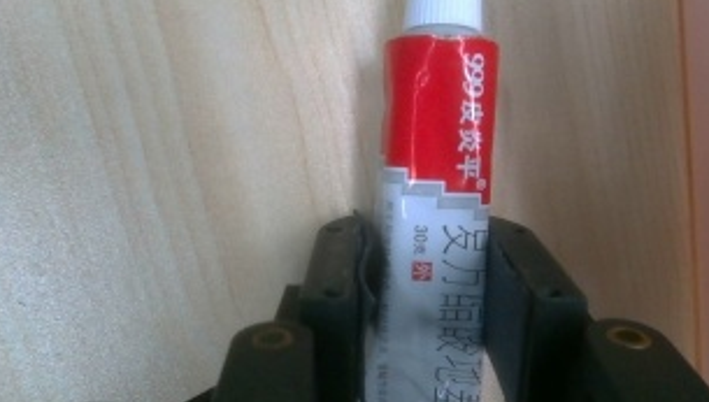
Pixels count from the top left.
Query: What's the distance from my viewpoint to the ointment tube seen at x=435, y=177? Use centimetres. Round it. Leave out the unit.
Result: 8
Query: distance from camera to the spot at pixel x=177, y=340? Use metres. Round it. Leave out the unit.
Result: 0.11
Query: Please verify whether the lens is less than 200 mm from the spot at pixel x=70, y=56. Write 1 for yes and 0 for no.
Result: 1
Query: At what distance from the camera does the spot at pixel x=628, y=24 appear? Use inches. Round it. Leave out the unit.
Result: 5
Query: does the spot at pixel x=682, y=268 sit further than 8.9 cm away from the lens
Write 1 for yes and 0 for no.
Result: 1
